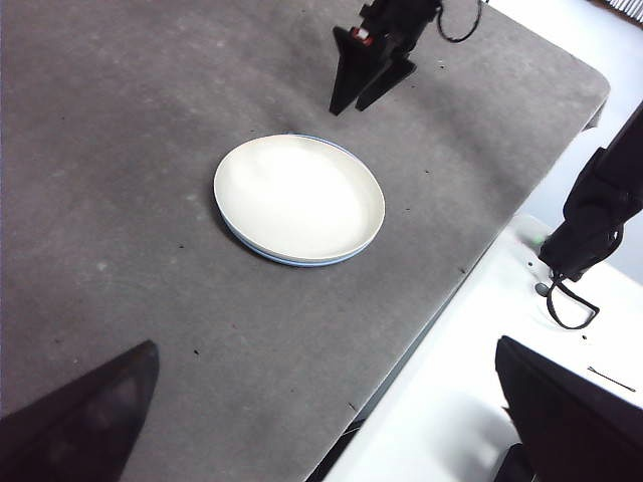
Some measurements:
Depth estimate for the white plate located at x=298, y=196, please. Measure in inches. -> 22.0in
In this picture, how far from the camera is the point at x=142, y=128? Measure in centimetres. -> 58.4cm
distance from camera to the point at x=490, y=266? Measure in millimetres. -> 571mm
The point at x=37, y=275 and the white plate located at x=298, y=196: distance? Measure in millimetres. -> 286mm
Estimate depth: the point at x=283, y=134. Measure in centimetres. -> 63.3cm
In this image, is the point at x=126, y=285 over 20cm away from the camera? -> Yep
